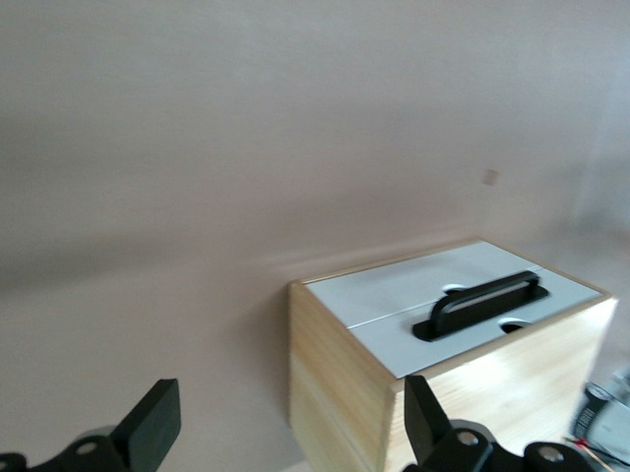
If every pixel's x were replaced by width minus x, which side would the black handle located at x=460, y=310 land on, right or left? Return JSON. -> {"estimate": "left"}
Suppose the arm on whichever side of the frame is closer handles the black handle. Is that the right-side arm? Return JSON. -> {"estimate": "yes"}
